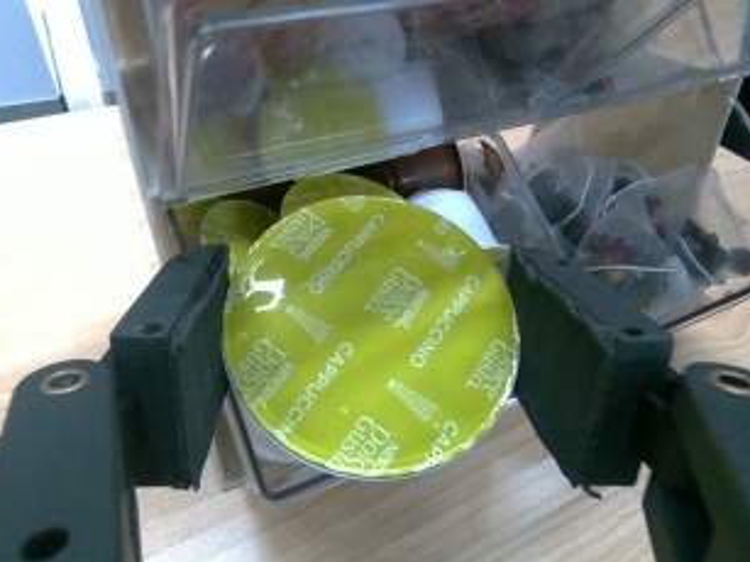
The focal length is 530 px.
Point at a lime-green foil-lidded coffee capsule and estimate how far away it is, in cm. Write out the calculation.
Location: (372, 328)
Endpoints: (223, 337), (516, 337)
Apparent span = 516 - 223 = 293 px
Actual span: about 4.8 cm
Depth = focal length * actual span / apparent span = 530 * 4.8 / 293 = 8.7 cm
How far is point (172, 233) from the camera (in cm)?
15.7
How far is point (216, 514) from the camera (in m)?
0.213
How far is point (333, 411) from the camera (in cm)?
7.9
